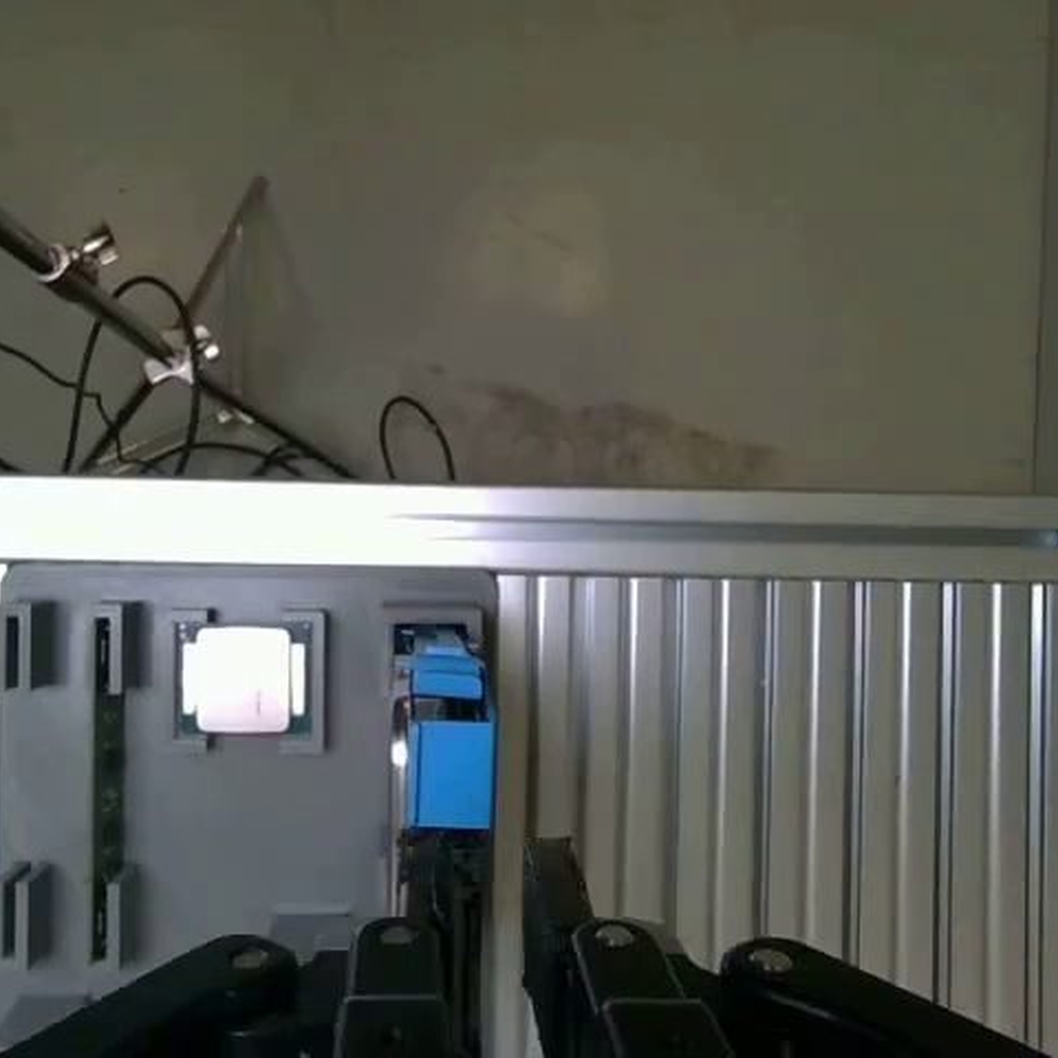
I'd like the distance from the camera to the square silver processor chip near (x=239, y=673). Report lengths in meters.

0.348

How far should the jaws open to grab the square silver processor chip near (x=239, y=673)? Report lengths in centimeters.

5.0

